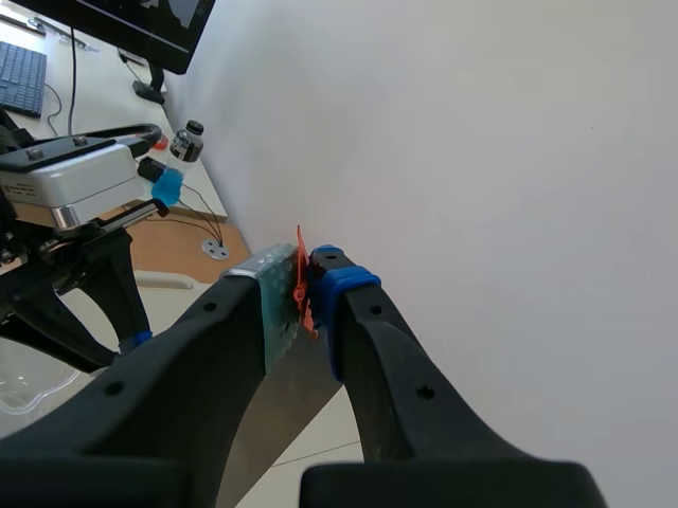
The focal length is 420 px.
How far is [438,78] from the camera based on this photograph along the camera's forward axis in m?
0.744

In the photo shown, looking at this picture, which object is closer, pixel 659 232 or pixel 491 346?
pixel 659 232

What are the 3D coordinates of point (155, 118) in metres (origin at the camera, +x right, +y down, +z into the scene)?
(-0.635, -0.446, 1.373)

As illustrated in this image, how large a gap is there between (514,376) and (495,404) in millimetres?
54

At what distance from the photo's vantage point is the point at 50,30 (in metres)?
1.423

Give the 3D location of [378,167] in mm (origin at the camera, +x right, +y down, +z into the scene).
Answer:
(66, -166, 824)

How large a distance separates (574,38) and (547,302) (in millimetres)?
380

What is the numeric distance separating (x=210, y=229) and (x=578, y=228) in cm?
85.2

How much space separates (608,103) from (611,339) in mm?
314

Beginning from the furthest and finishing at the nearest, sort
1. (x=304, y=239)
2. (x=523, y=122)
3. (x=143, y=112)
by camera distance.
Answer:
(x=143, y=112) > (x=304, y=239) > (x=523, y=122)

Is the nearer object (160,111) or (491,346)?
(491,346)

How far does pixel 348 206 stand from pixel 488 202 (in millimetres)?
312

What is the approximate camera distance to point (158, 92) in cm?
148.0

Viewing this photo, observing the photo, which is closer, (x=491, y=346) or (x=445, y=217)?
(x=491, y=346)

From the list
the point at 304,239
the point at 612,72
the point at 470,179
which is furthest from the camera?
the point at 304,239

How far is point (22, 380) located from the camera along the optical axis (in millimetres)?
355

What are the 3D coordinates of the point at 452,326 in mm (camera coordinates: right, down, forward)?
(176, 123, 681)

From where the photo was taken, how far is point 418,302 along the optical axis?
731 mm

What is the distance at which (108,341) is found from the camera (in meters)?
0.437

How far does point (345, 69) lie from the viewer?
916 millimetres

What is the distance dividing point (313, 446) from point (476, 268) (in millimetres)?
366

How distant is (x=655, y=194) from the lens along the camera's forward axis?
0.508 metres

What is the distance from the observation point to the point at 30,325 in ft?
0.710
